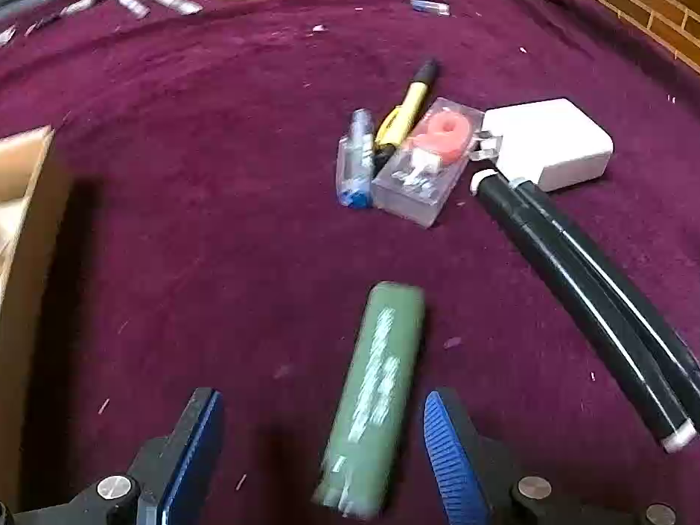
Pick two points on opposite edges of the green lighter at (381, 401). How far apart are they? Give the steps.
Physical span ≈ 2.2 cm
Opposite edges: (341, 391), (406, 408)
Span in the image = √((406 − 341)² + (408 − 391)²) = 67 px
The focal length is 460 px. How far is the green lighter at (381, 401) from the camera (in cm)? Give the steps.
Depth = focal length × physical span ÷ span in the image = 460 × 2.2 ÷ 67 = 15.1 cm
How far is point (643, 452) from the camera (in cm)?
12.8
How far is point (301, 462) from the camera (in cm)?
13.7
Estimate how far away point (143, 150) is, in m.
0.237
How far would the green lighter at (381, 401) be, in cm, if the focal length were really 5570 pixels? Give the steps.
Depth = focal length × physical span ÷ span in the image = 5570 × 2.2 ÷ 67 = 182.9 cm
